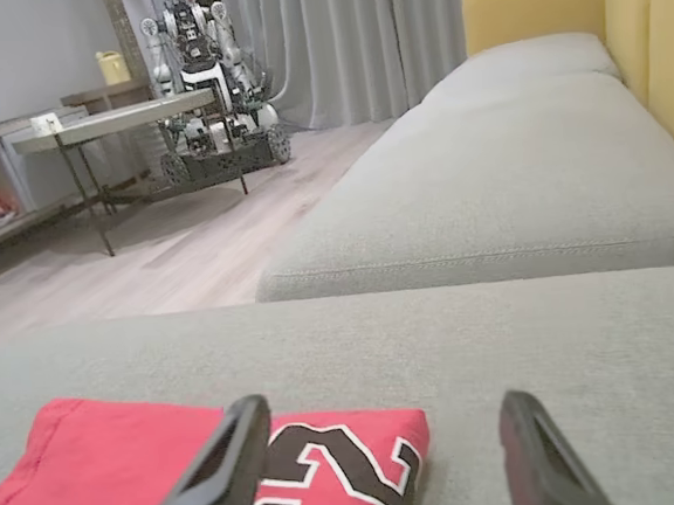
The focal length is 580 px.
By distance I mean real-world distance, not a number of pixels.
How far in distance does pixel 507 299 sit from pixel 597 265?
0.215 m

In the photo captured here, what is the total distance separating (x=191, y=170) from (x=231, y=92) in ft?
1.401

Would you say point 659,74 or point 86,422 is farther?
point 659,74

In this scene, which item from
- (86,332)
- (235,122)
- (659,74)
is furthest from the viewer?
(235,122)

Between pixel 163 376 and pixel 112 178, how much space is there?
3030mm

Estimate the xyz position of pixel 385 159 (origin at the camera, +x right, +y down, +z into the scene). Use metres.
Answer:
(0.083, -0.153, 0.981)

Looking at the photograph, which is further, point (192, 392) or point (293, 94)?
point (293, 94)

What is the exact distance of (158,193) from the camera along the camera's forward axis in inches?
108.07

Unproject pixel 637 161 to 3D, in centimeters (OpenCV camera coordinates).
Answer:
(35.7, -10.8, 67.7)

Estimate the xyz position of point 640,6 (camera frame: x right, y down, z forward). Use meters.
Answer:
(0.744, -0.601, 1.420)

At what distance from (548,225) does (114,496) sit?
48.9 centimetres

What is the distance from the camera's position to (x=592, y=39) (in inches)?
82.62

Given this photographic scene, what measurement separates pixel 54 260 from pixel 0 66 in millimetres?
1107

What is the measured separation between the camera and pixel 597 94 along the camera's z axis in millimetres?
1059

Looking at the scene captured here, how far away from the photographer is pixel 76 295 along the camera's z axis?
76.54 inches

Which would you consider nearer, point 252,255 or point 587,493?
point 587,493

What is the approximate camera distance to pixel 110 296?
6.005ft

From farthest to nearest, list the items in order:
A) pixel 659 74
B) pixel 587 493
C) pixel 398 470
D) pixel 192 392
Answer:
pixel 659 74 > pixel 192 392 > pixel 398 470 > pixel 587 493

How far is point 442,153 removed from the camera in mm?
896

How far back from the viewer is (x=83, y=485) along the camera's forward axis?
0.837 feet

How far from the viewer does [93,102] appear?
294.1 cm

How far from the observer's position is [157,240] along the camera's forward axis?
7.545ft

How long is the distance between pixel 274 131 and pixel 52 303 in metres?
1.546
